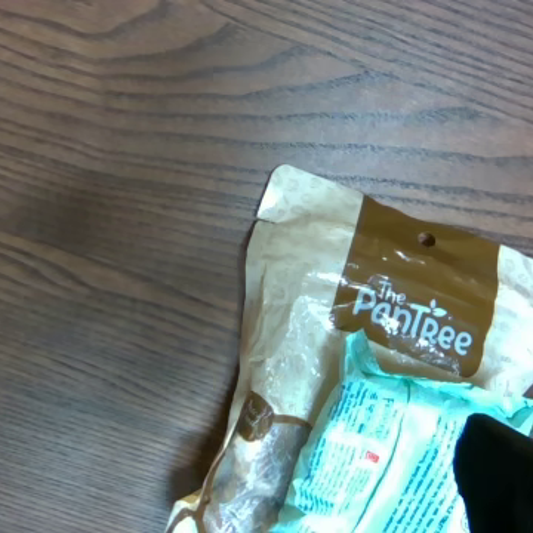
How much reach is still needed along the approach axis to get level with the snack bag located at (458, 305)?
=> 110 mm.
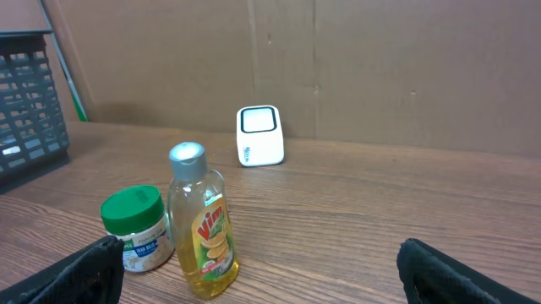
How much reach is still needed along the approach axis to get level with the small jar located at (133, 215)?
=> 164 mm.
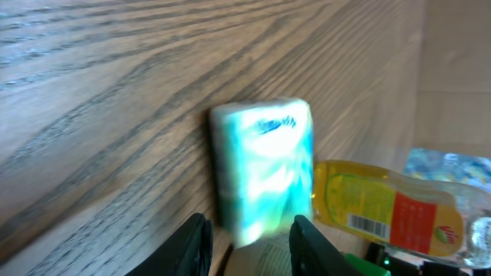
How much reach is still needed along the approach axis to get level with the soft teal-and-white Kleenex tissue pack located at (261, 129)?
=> 46 mm.
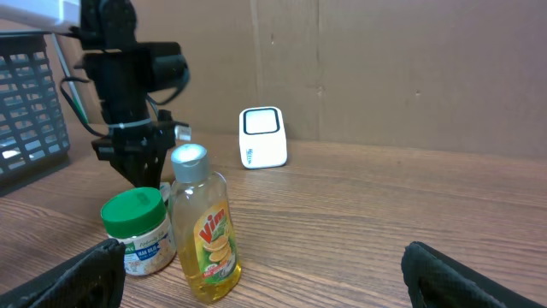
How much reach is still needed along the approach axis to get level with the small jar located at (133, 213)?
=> 172 mm.
